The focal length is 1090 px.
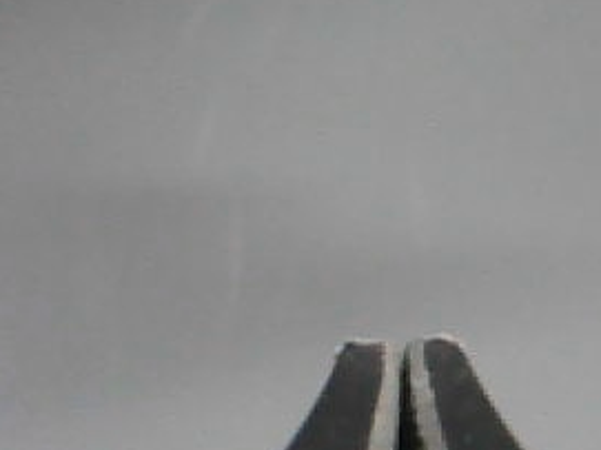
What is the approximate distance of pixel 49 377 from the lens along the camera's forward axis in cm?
21.5

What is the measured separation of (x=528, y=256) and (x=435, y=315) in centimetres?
2.3

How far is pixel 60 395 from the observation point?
0.22m

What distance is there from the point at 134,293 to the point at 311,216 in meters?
0.04

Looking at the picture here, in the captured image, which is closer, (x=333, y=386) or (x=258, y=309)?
(x=333, y=386)

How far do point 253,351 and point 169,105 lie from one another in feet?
0.20

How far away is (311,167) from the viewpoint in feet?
0.61

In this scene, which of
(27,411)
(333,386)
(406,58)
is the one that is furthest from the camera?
(27,411)

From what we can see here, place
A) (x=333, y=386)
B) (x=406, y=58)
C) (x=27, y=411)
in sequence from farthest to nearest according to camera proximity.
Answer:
(x=27, y=411) → (x=406, y=58) → (x=333, y=386)

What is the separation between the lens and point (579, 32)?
169 mm

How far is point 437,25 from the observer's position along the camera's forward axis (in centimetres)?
16.8

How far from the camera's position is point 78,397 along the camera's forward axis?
0.722 feet

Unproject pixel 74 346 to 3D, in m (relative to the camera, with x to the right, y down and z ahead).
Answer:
(-0.041, 0.023, 0.211)

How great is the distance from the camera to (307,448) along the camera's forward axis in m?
0.09

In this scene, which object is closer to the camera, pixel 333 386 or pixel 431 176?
pixel 333 386

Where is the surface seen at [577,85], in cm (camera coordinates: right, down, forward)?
(4.6, -2.3, 17.6)

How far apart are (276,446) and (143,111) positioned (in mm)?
93

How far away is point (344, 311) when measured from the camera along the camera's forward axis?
0.21 meters

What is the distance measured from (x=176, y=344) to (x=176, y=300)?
0.46 inches

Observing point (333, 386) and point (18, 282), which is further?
point (18, 282)

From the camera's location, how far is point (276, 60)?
0.561 ft

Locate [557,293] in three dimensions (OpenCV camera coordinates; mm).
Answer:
(50, 14, 208)

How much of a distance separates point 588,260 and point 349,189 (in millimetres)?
49
